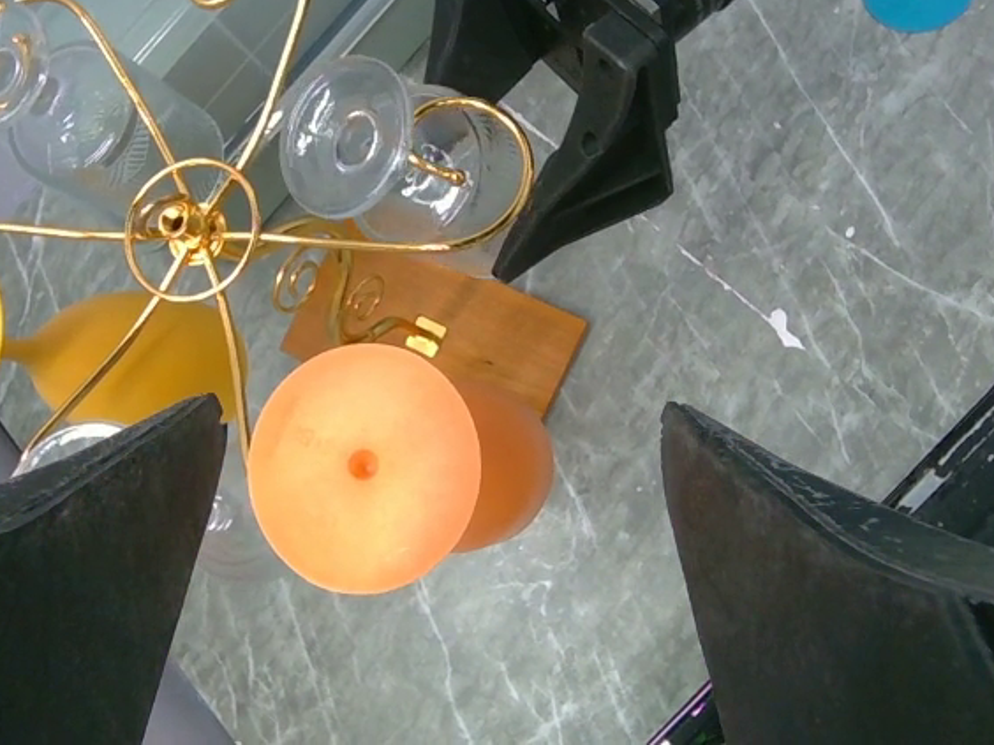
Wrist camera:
Distance the end effector must still advance to draw even with the gold rack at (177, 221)? I need it in meters. Number only.
Answer:
0.128
Q: lateral offset of the gold rack from the end effector's fingertips. I need it in meters.
Answer:
0.104 left
